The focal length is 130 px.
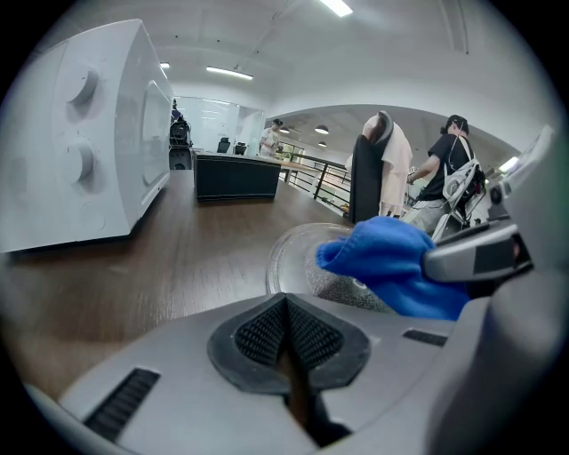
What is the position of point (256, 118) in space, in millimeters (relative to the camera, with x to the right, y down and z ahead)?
(-979, -3995, 4078)

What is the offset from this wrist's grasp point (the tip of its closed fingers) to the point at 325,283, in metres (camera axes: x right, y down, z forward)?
(0.041, 0.011, 0.034)

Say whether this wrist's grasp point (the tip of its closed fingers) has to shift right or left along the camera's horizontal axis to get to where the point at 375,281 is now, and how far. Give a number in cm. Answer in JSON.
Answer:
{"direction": "right", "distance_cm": 6.6}

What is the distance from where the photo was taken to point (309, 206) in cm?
38.8

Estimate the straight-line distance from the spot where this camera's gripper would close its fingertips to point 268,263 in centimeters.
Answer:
4.8

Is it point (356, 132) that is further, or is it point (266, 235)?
point (356, 132)

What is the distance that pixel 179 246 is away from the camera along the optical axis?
0.144 m

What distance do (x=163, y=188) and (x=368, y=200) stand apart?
2.144 feet

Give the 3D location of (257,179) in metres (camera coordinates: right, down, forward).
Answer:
(-0.064, -0.119, 0.316)

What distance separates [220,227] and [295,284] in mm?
142

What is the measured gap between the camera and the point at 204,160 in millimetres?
224

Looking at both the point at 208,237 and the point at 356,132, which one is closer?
the point at 208,237

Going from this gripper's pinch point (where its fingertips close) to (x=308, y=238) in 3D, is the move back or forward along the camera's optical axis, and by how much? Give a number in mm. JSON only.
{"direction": "forward", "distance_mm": 101}

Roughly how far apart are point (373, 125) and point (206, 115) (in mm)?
4926

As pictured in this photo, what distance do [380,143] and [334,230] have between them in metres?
0.373

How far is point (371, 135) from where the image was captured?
416 millimetres

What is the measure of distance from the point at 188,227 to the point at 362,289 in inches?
10.09

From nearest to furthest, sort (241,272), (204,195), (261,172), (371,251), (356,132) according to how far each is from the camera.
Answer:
(371,251)
(241,272)
(204,195)
(261,172)
(356,132)

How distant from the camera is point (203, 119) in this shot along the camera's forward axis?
311.2cm

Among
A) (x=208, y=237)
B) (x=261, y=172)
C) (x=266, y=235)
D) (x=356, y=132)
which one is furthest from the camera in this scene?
(x=356, y=132)

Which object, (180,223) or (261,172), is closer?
(180,223)

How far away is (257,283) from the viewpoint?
0.438 ft

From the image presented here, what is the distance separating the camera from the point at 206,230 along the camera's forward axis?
0.608ft

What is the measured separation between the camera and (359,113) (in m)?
2.137

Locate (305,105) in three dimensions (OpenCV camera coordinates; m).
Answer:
(0.564, -3.118, 2.695)

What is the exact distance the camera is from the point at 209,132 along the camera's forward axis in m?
3.405

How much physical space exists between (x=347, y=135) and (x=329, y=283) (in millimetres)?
4507
